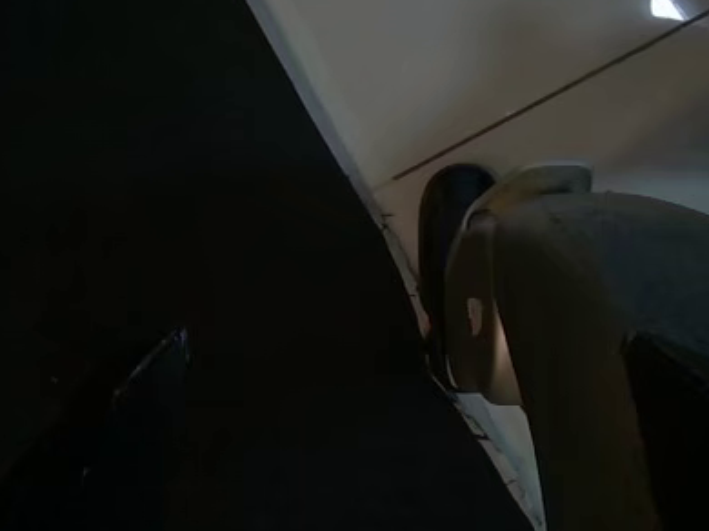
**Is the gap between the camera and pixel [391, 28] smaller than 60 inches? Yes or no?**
yes

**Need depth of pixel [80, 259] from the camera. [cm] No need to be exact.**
approx. 60 centimeters

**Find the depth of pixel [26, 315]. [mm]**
approx. 606 millimeters

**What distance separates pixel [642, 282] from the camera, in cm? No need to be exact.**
approx. 15 centimeters

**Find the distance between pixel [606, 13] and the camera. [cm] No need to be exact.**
approx. 56 centimeters

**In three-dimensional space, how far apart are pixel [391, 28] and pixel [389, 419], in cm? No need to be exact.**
approx. 32 centimeters

